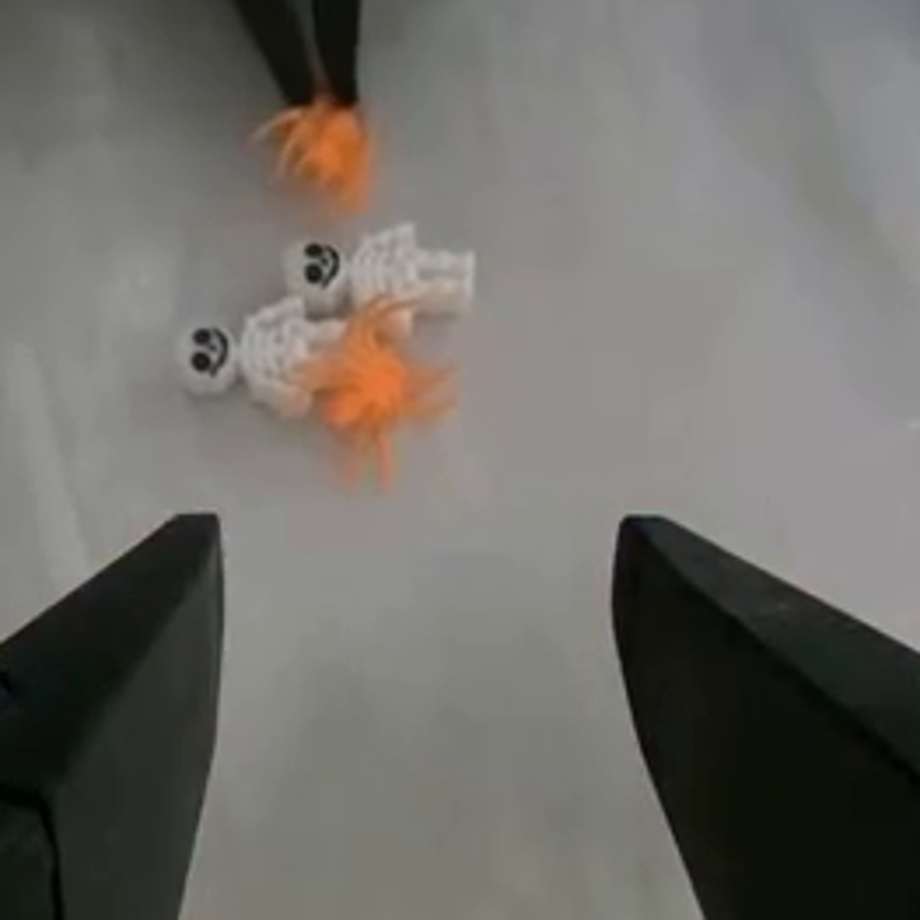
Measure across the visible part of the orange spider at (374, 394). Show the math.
True span ~ 2.1 cm
Endpoints: (327, 423), (420, 367)
Span in the image = sqrt((420 - 327)**2 + (423 - 367)**2) = 109 px
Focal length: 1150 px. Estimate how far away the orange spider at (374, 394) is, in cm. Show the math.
Distance = focal length * true span / span in the image = 1150 * 2.1 / 109 = 22.2 cm
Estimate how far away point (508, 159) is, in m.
0.224
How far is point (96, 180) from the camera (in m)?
0.222
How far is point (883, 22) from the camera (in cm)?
23.5
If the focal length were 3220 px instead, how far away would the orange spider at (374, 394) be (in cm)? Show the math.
Distance = focal length * true span / span in the image = 3220 * 2.1 / 109 = 62.0 cm
